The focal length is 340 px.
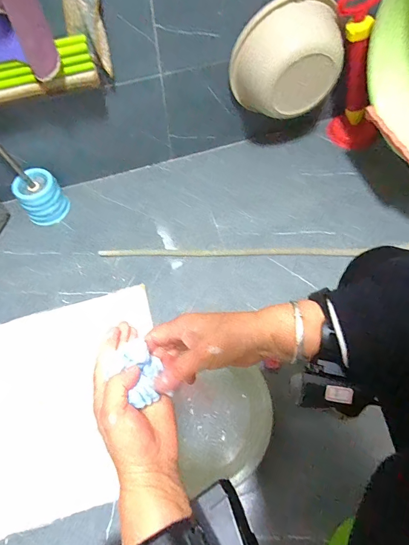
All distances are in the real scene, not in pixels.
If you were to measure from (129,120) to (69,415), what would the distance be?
2.508 ft

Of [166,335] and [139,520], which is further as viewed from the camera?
[166,335]

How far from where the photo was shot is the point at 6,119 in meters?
0.826

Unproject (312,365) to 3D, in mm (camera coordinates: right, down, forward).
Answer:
(103, 88, 334)

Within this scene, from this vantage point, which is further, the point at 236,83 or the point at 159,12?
the point at 236,83

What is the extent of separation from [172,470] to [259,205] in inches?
31.44

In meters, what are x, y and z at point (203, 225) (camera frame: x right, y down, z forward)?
(-0.006, -0.135, 0.949)

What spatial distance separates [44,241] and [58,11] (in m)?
0.544

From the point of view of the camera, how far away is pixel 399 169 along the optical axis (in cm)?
101.5

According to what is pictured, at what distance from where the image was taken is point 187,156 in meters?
1.034

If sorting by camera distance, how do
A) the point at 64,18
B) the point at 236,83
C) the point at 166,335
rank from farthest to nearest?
the point at 236,83 > the point at 64,18 > the point at 166,335

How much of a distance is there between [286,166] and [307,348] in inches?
32.01

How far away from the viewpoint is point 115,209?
0.980 metres

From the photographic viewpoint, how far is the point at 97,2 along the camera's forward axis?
617mm

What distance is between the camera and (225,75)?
0.865 metres

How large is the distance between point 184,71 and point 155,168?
29.6 cm

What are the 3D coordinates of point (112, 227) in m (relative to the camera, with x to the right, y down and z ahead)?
(-0.267, -0.131, 0.960)

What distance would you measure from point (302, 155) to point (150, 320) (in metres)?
0.683

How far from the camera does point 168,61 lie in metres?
0.790

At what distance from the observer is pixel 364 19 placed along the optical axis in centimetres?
77.1

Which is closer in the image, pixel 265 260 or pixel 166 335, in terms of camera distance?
pixel 166 335

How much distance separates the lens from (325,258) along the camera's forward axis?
88.3 centimetres

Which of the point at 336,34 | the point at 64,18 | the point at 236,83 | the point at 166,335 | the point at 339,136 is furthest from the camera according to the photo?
the point at 339,136
